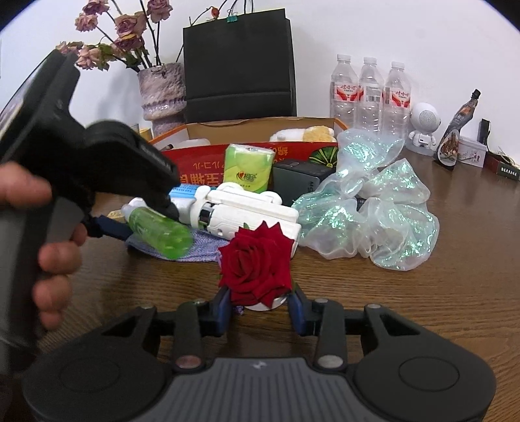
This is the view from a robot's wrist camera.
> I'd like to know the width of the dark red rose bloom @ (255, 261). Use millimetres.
About 38 mm across.
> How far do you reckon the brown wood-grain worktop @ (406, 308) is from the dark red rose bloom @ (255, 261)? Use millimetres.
Close to 122 mm.
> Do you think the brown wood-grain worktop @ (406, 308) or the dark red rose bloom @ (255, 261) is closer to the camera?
It looks like the dark red rose bloom is nearer.
